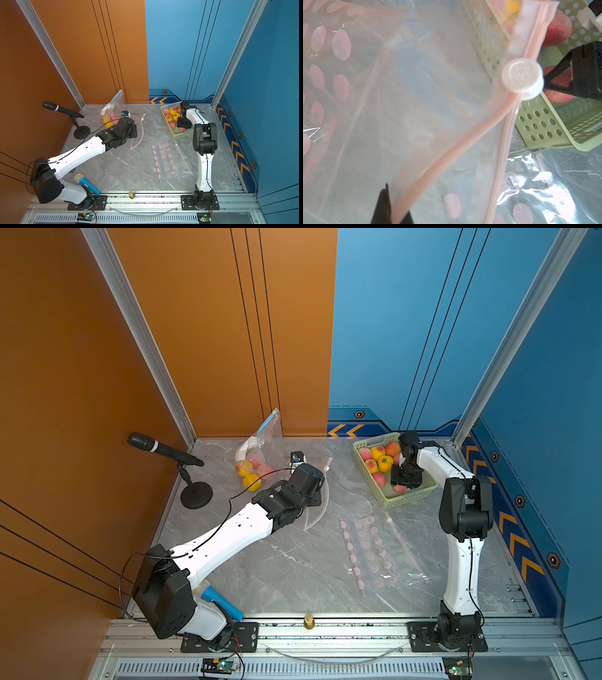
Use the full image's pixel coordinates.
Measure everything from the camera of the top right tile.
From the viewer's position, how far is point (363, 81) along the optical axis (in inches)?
11.75

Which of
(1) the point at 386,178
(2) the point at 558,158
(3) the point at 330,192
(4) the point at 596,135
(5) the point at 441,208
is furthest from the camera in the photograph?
(2) the point at 558,158

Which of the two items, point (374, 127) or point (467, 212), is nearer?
point (374, 127)

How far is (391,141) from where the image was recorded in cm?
29.8

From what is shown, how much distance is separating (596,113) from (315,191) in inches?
19.09

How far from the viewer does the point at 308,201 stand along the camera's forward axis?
23.5 centimetres

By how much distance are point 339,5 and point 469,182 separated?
0.338 m

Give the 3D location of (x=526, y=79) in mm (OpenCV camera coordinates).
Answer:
(30, -14, 101)

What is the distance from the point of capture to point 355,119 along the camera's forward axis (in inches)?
11.09

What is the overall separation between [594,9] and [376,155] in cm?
37.4

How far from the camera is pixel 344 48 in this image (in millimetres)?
297

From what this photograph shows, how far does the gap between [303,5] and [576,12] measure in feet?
1.637

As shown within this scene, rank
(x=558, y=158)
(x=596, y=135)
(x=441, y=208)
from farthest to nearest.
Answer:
(x=558, y=158)
(x=596, y=135)
(x=441, y=208)

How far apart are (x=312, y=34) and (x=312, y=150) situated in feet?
0.548

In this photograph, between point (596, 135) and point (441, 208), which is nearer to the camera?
point (441, 208)

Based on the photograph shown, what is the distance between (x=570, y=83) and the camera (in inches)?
14.09

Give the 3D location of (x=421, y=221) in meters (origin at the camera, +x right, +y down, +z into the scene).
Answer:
(-0.043, 0.131, 0.294)

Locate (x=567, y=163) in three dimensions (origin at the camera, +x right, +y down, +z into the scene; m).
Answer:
(0.178, 0.074, 0.429)

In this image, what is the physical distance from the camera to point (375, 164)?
28.2 centimetres

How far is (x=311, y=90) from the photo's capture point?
26.1 centimetres

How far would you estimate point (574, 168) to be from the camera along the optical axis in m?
0.433

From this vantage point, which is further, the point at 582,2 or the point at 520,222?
the point at 582,2
